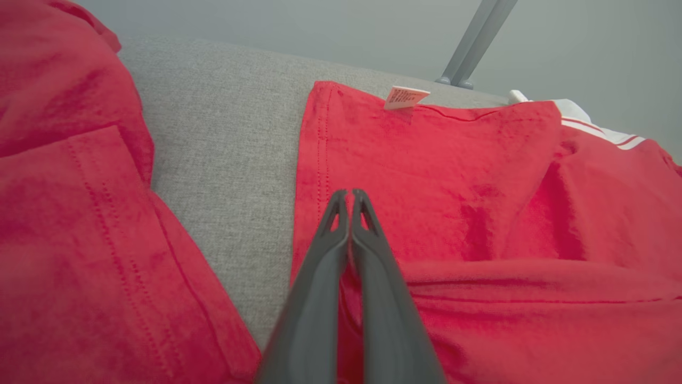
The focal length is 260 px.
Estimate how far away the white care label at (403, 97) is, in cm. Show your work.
True size: about 2.6 cm
Endpoints: (387, 97), (423, 97)
Apparent size = 423 - 387 = 36 px
Depth = focal length * true size / apparent size = 260 * 2.6 / 36 = 18.8 cm
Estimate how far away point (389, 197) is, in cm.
14.8
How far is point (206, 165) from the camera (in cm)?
14.1
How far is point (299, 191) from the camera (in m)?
0.14
